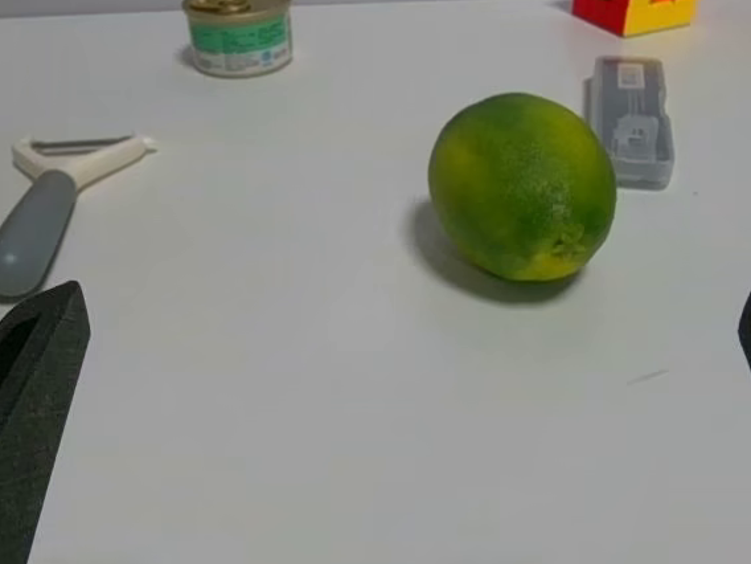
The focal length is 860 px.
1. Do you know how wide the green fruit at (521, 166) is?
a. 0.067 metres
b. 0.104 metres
a.
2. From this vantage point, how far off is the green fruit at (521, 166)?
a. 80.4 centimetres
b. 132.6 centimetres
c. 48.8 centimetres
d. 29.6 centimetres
d.
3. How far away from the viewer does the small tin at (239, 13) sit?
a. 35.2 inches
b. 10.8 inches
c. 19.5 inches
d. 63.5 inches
c.
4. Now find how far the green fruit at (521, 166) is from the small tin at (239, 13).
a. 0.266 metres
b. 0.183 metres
a.
